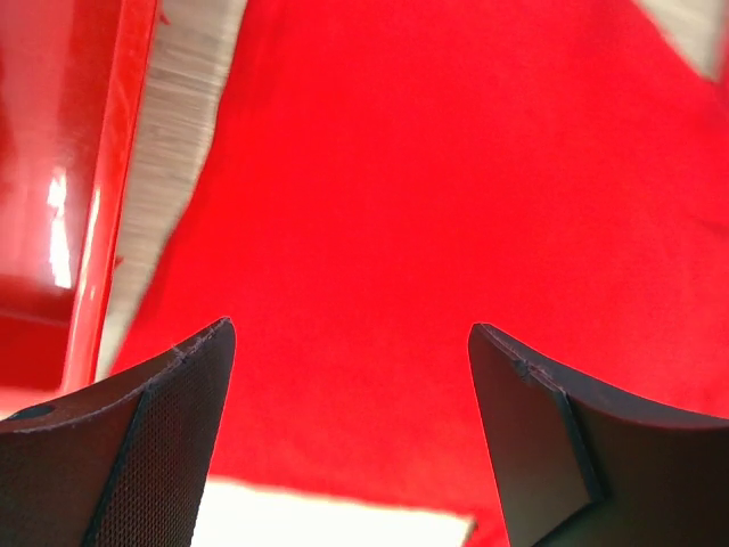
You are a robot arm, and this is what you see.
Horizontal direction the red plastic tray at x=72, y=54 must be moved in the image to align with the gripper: right.
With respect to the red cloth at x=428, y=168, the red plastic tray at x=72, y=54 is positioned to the left in the frame.
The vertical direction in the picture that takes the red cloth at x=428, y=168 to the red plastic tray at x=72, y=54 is up.
